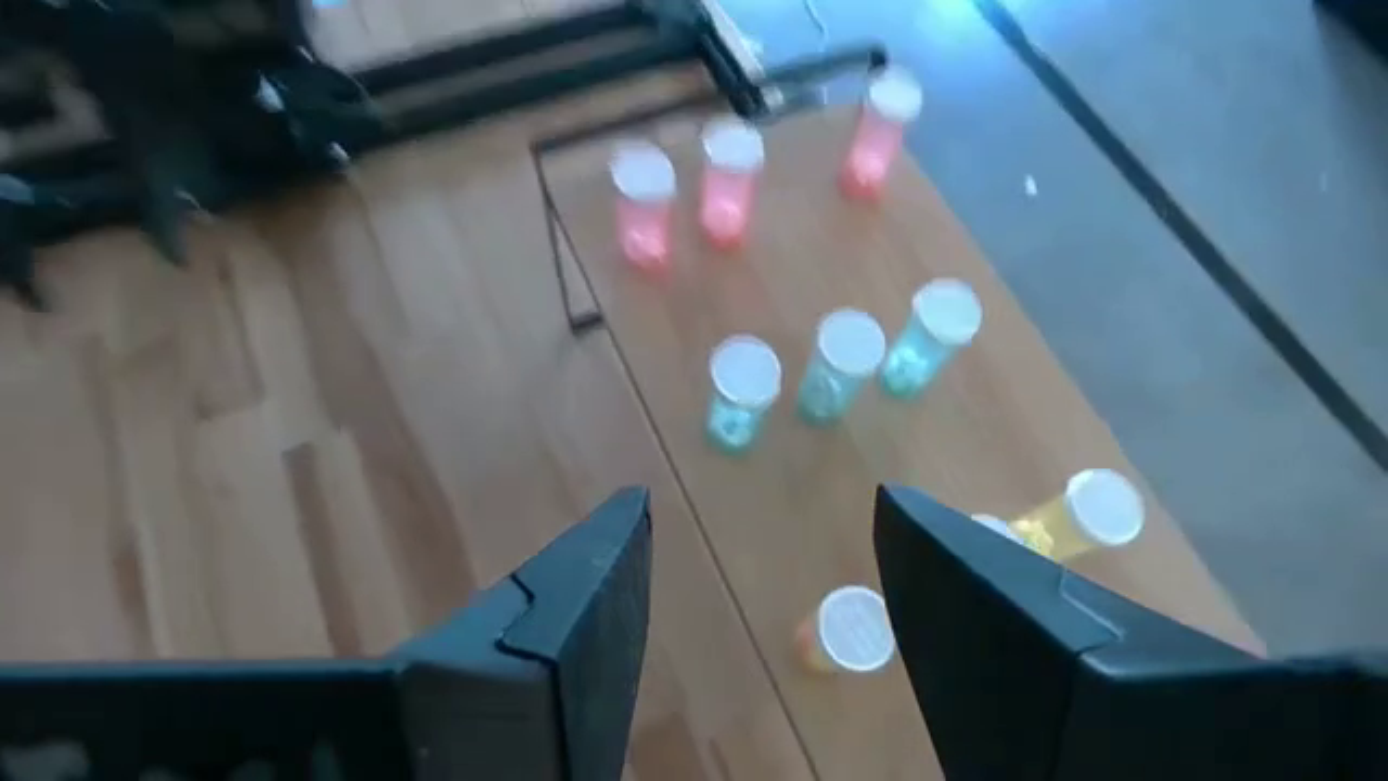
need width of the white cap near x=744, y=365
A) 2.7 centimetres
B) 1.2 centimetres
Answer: A
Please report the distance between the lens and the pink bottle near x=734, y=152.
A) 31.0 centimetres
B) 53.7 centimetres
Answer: A
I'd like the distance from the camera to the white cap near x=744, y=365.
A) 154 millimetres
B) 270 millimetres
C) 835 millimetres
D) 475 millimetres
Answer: B
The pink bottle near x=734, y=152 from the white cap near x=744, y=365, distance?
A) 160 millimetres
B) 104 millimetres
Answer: B
